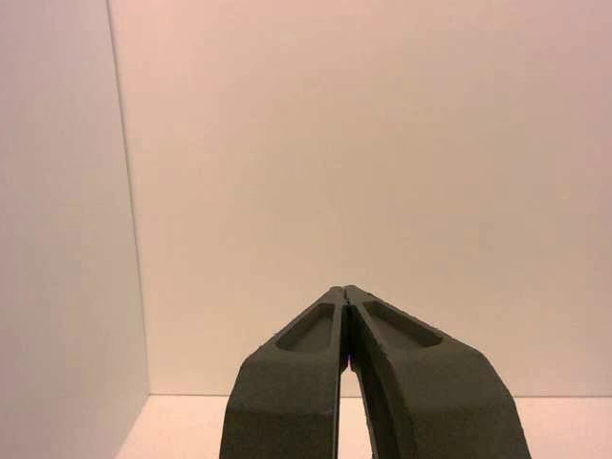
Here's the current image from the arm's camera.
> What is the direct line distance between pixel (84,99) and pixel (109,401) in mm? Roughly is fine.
381 millimetres
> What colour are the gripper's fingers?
The gripper's fingers are a dark grey, close to black.
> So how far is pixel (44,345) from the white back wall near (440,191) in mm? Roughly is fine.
498 millimetres
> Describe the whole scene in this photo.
A gripper's dark, tapered fingers reach up from the bottom of the view, with their tips close together. Behind them are plain pale walls at the back and on the left, above a light floor. No other objects can be seen in the space.
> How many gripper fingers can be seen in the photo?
Two fingers
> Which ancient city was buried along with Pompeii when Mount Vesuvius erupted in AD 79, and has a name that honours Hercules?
Herculaneum
